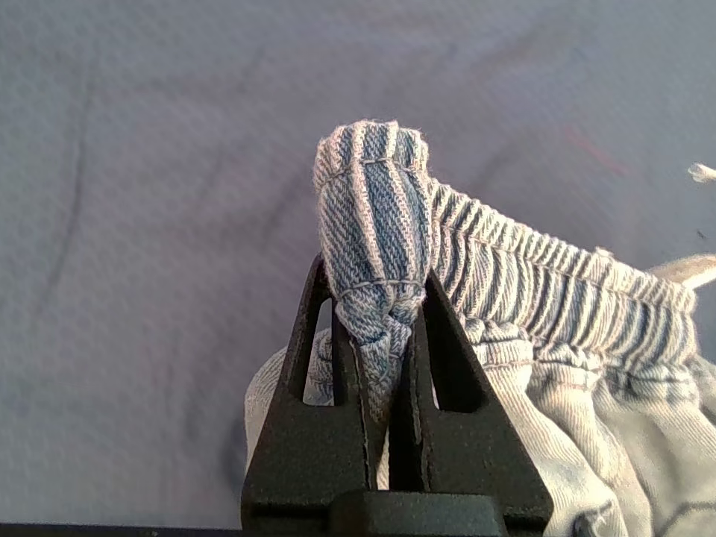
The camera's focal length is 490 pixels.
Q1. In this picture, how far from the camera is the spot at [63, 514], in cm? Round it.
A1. 22

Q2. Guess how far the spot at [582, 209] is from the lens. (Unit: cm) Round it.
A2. 32

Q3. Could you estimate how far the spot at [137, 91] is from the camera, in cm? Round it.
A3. 25

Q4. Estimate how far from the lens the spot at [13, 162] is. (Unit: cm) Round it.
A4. 22

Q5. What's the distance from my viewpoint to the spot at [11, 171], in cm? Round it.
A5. 22

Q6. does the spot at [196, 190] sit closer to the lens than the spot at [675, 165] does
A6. Yes

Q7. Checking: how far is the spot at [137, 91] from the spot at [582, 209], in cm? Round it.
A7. 27

